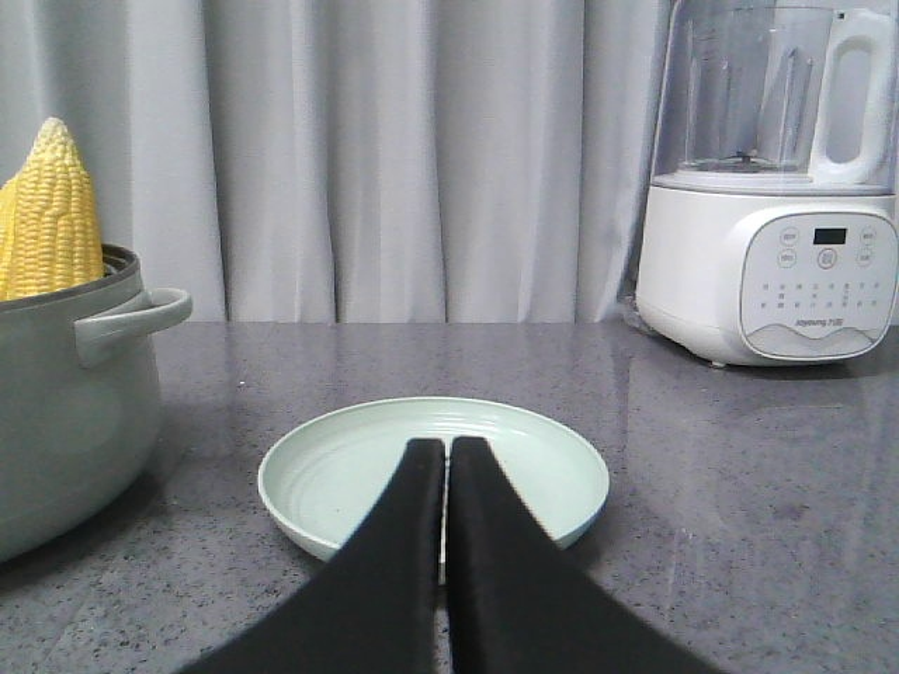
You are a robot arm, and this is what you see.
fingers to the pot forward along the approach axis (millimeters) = 206
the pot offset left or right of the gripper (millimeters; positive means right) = -176
